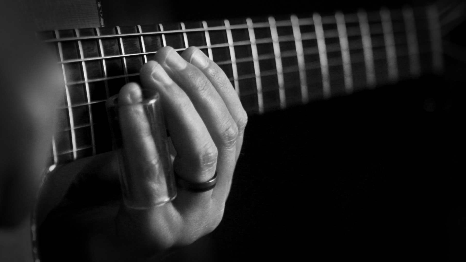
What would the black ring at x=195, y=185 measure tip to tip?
That's around 21 millimeters.
